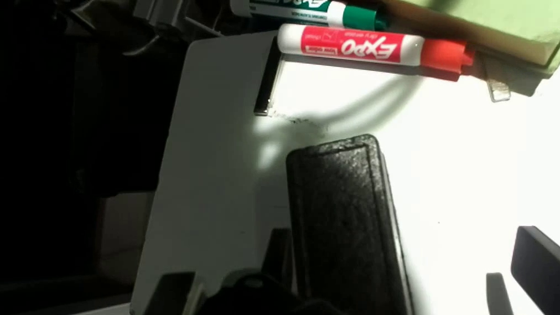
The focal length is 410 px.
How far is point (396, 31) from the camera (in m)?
0.241
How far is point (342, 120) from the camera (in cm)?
24.6
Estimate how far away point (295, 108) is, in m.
0.257
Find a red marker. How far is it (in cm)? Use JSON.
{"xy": [367, 46], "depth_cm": 23.4}
